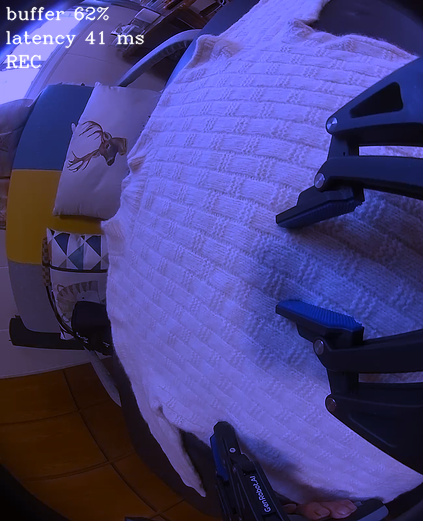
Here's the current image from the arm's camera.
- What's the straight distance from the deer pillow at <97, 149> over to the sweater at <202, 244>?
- The distance is about 0.605 m.
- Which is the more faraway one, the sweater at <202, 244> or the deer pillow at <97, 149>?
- The deer pillow.
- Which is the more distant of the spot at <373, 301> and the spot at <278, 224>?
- My answer is the spot at <278, 224>.
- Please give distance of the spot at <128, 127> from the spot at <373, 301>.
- Just about 0.731 m.
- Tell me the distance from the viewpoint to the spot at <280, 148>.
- Somewhere near 0.111 m.
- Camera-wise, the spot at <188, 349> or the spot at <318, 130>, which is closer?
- The spot at <318, 130> is closer.
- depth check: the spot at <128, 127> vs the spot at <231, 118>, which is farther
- The spot at <128, 127> is further.
